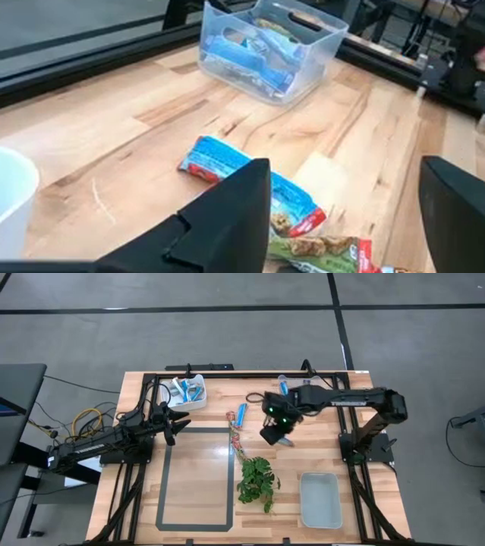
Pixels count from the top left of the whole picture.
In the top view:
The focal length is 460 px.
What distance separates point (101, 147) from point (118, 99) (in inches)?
3.37

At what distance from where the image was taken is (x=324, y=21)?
67.7 cm

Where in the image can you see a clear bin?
(269, 48)

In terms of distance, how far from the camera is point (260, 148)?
449mm

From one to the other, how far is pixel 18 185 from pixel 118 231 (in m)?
0.101

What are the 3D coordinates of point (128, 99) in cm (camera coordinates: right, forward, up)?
(-11.0, 46.7, 3.7)

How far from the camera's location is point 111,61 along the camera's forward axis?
0.509 metres

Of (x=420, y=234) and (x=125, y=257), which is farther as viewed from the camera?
(x=420, y=234)

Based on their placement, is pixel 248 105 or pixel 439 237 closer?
pixel 439 237

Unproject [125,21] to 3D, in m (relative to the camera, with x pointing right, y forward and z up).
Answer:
(-0.746, 3.024, 0.750)

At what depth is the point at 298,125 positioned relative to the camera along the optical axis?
51.4 cm

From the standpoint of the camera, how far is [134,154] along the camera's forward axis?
39.5cm

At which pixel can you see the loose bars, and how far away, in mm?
(292, 205), 346 mm

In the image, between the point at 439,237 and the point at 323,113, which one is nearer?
the point at 439,237

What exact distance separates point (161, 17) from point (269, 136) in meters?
2.990

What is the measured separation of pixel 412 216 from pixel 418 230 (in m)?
0.020

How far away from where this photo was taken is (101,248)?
0.297m

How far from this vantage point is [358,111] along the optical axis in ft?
1.924

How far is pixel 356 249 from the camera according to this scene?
320mm
